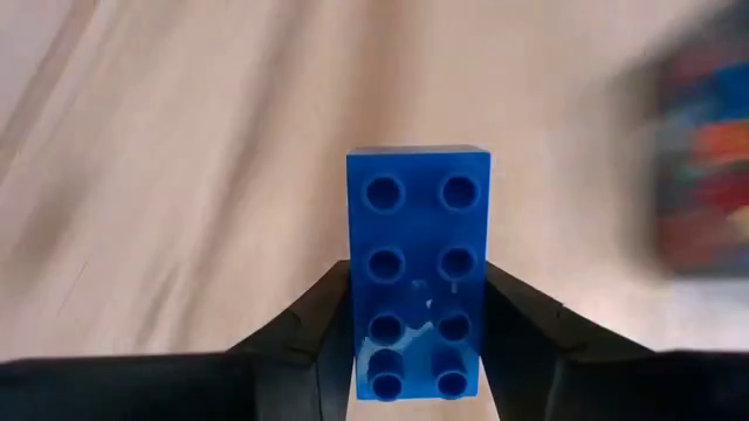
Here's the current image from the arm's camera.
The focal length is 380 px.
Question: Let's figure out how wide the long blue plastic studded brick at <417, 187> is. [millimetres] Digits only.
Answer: 30

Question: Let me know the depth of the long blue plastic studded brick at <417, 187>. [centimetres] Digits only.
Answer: 8.0

